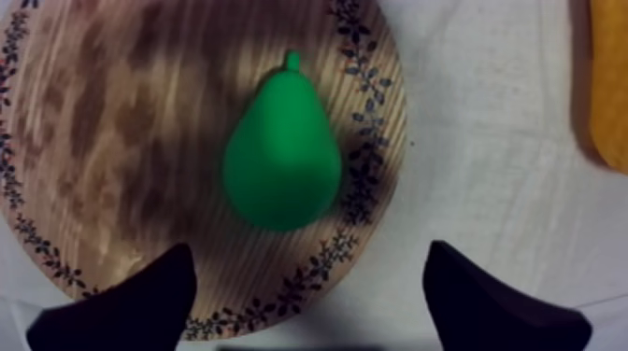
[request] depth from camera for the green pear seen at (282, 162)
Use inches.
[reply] 6.4 inches
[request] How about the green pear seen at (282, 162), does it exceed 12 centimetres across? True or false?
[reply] false
